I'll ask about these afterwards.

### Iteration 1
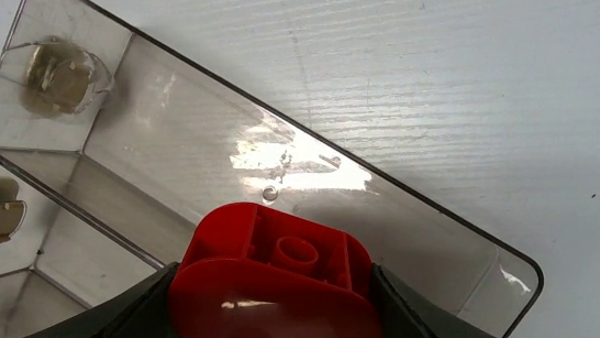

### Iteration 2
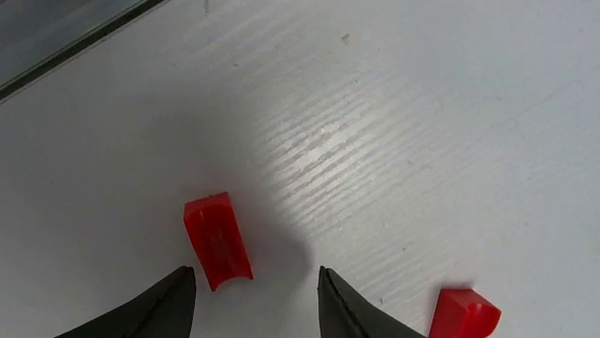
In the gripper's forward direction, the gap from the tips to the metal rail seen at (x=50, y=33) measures 41 millimeters.
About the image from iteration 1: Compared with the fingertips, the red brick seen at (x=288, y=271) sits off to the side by 4 millimeters to the right.
